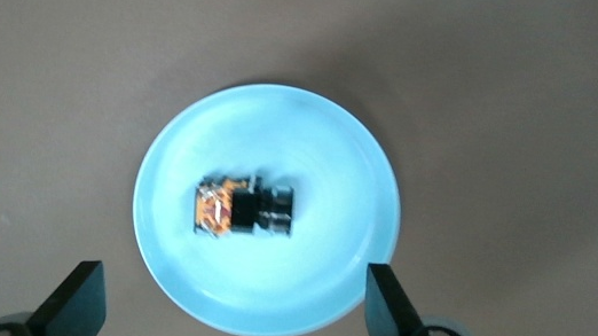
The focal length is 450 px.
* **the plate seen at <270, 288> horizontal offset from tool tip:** Right 16 mm.
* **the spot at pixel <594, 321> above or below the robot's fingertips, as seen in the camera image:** Below.
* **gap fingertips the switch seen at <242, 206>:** 136 mm.
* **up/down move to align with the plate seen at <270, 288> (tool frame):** Down 79 mm.
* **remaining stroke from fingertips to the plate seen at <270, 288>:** 163 mm.
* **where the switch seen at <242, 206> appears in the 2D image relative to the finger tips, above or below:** Above.
